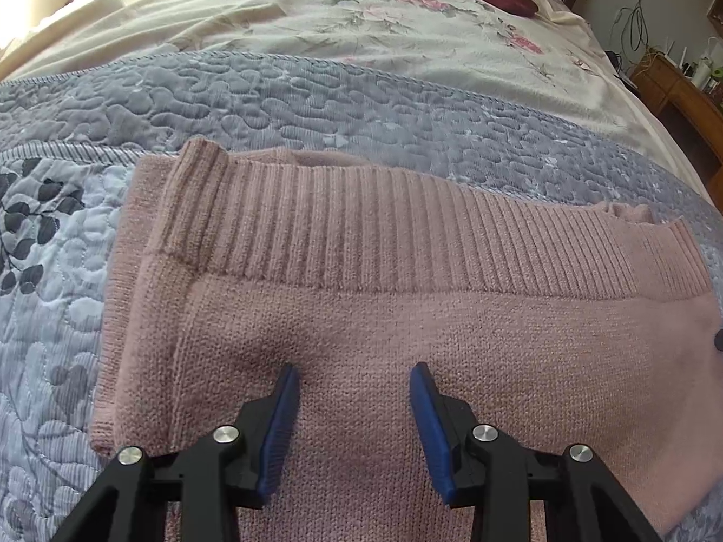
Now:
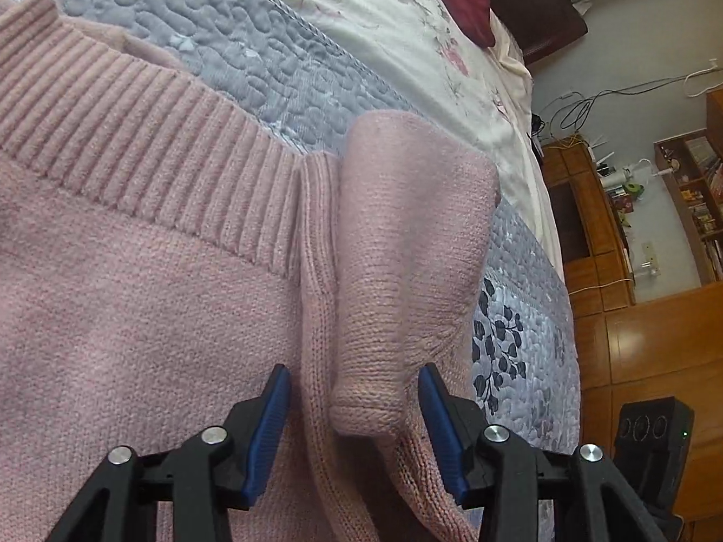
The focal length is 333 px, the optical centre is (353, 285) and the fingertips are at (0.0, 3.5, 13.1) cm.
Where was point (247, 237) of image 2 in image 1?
[503, 275]
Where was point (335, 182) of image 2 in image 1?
[536, 206]
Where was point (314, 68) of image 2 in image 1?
[442, 115]
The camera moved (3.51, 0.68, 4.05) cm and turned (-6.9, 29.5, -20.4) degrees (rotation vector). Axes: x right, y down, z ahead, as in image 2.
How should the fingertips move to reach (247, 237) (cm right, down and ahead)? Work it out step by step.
Match in image 1: (503, 275)
Lens distortion: too large to triangulate
Estimated depth ≈ 13.5 cm
Right of the camera ≈ -4.5 cm
Down from the camera ≈ -2.1 cm
Offset = (right, down, depth) − fingertips = (-4.5, -2.1, 13.5) − (0.0, 3.5, 13.1) = (-4.5, -5.6, 0.4) cm
Between the fingers? no
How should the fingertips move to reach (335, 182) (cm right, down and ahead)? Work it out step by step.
Match in image 1: (536, 206)
Lens distortion: too large to triangulate
Estimated depth ≈ 15.8 cm
Right of the camera ≈ -0.9 cm
Down from the camera ≈ -5.1 cm
Offset = (right, down, depth) − fingertips = (-0.9, -5.1, 15.8) − (0.0, 3.5, 13.1) = (-0.9, -8.6, 2.7) cm
Between the fingers? no
